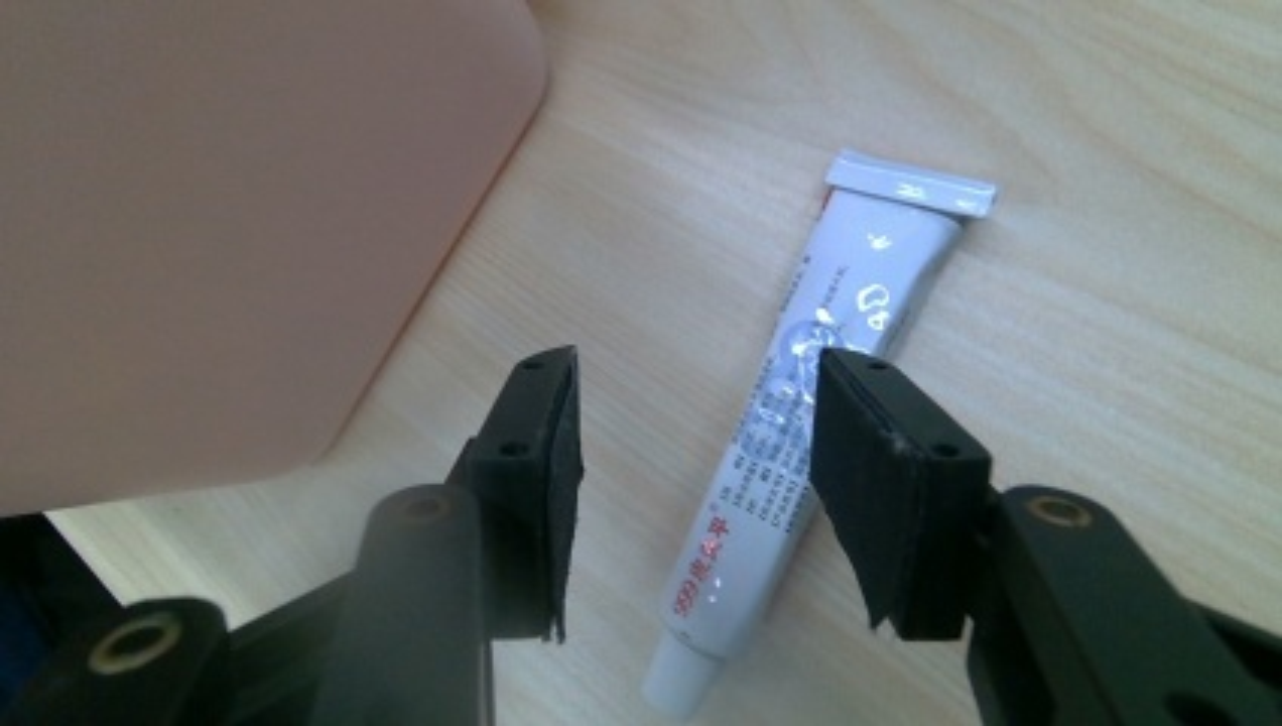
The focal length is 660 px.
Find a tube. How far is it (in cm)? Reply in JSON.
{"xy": [802, 455], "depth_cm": 13.6}
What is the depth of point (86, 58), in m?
0.085
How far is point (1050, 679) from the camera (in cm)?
5.5
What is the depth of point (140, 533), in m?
0.209
